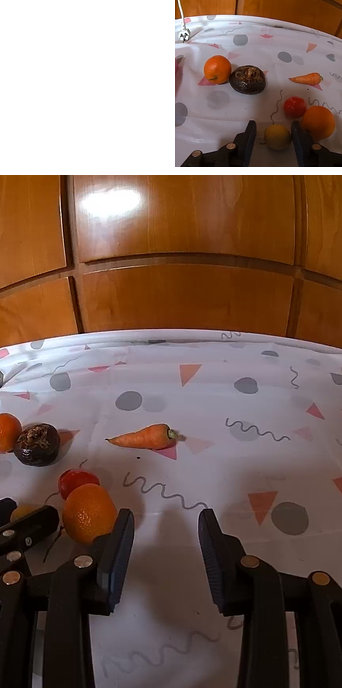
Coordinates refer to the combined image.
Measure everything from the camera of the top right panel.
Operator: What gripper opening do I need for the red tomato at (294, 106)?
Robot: 28 mm
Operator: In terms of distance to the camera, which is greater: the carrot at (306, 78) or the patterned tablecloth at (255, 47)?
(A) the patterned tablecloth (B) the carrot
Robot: (A)
